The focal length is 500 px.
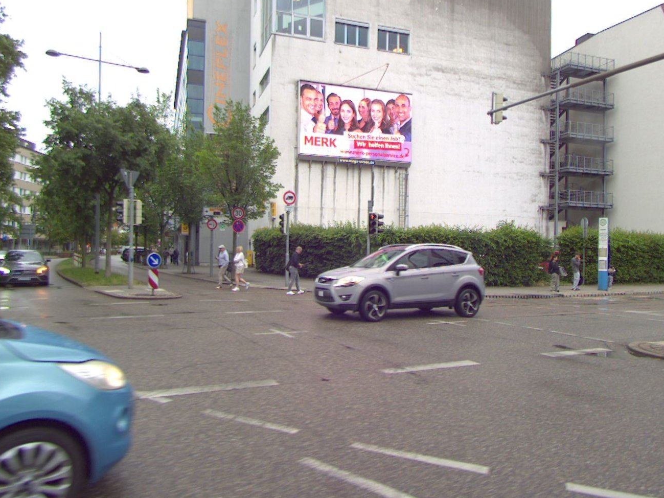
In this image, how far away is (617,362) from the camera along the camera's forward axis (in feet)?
25.5

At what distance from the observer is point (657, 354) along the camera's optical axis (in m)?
7.56

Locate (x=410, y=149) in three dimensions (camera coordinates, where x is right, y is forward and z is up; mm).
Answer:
(6397, 41172, 7842)

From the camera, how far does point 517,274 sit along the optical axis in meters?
24.9

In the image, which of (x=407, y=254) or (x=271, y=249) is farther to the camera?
(x=271, y=249)

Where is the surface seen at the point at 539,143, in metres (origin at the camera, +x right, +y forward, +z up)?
(18.59, 45.41, 9.05)

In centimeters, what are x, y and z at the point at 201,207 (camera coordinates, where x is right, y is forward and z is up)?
(-730, 2791, 224)

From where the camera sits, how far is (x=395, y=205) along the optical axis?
40722mm

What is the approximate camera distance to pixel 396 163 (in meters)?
40.6

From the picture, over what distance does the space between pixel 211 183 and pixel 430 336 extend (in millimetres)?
17131

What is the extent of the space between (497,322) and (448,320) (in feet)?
3.33

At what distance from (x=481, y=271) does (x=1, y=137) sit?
95.8 feet

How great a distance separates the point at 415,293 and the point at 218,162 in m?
14.8

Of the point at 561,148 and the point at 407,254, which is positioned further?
the point at 561,148

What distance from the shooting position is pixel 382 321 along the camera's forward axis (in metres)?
10.2

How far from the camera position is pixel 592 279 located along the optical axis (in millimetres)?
28458

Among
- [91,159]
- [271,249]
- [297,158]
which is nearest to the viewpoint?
[91,159]

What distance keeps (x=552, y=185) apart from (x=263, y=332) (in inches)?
1660

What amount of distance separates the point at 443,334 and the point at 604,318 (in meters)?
5.05

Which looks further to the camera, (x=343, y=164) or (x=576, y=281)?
(x=343, y=164)

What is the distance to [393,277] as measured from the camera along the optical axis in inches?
441

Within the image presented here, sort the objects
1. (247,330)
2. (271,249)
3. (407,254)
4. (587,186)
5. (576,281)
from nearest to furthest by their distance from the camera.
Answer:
(247,330)
(407,254)
(576,281)
(271,249)
(587,186)

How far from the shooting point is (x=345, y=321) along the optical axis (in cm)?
1026
